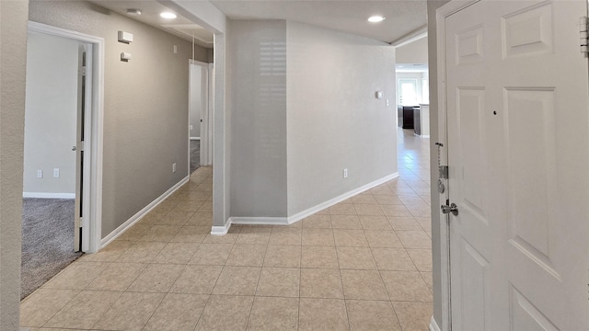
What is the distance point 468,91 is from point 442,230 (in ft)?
2.42

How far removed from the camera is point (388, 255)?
2963mm

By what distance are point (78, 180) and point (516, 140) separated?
11.3 feet

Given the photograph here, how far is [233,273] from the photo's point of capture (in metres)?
2.65

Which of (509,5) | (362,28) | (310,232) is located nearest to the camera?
(509,5)

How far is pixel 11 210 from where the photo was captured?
1.08m

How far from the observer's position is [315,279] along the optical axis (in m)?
2.53

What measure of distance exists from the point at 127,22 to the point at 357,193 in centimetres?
377

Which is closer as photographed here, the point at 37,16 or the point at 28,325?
the point at 28,325

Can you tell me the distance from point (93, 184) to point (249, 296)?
1.94 metres

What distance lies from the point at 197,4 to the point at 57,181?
3731 millimetres

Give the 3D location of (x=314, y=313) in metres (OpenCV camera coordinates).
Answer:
(0.13, 0.98, 2.11)

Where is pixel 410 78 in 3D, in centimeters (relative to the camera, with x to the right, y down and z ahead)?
(575, -429, 1572)

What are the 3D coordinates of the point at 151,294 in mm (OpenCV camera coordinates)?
(-1046, 945, 2328)

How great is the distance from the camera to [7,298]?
107cm

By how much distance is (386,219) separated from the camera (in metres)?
3.95

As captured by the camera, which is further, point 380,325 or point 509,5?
point 380,325

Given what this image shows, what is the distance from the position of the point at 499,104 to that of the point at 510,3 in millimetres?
328

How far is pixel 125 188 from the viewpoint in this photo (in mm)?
3621

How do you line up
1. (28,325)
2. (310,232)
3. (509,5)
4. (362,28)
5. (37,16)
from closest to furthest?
(509,5) → (28,325) → (37,16) → (310,232) → (362,28)

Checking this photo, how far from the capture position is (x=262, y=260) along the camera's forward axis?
9.44 ft

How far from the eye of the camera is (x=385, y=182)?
18.5ft

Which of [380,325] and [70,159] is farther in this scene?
[70,159]
